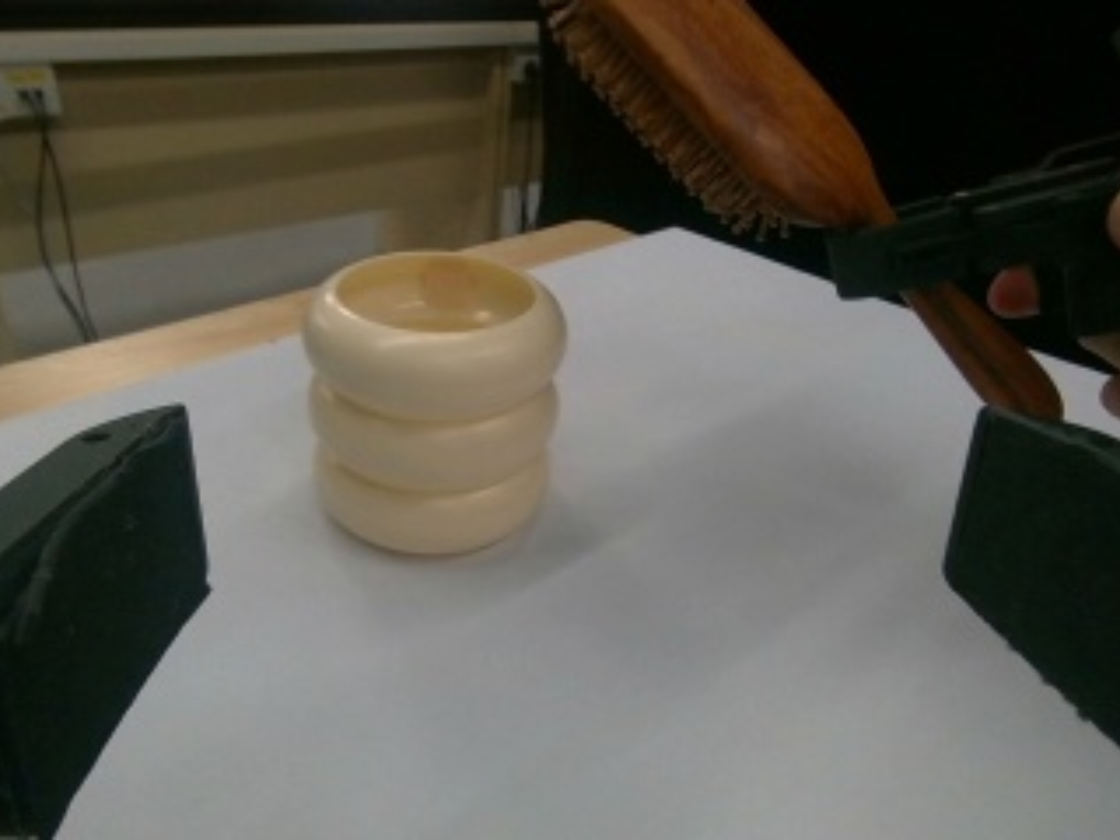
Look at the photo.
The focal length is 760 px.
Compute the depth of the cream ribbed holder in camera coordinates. 10.5 inches.
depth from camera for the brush 9.3 inches.
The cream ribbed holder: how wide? 3.9 inches.
